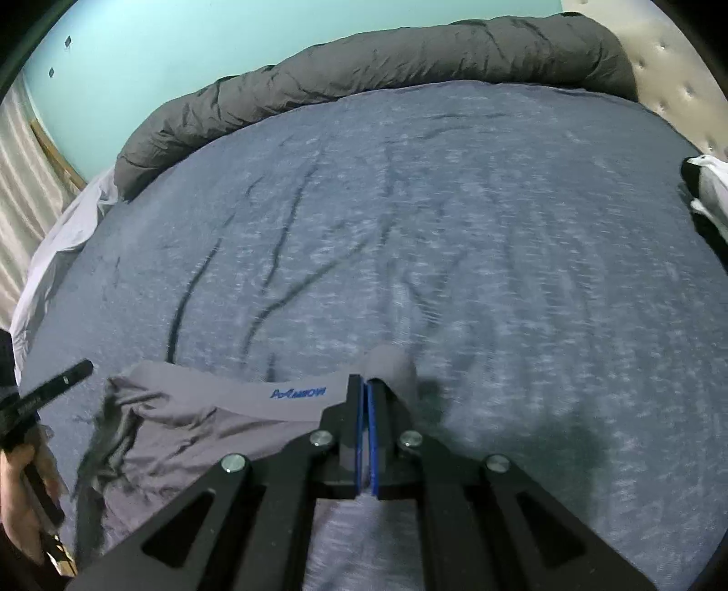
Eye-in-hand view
1. So how far away from us is the spot at <494, 113> in this picture?
The distance from the camera to the spot at <494, 113> is 35.9 cm.
2. distance camera the spot at <321, 398>
The z-distance from the camera to the spot at <321, 398> is 14.7 cm.
3. which of the spot at <171, 249> and the spot at <341, 139> does the camera see from farther away
Between the spot at <171, 249> and the spot at <341, 139>, the one lying at greater depth is the spot at <341, 139>.
4. Tell me which of the spot at <293, 388> and the spot at <165, 163> sits nearer to the lens.
Comparing how far the spot at <293, 388> and the spot at <165, 163> are from the camera, the nearer is the spot at <293, 388>.
5. Estimate depth: the spot at <324, 250>.
The distance from the camera to the spot at <324, 250> is 25.4 cm.
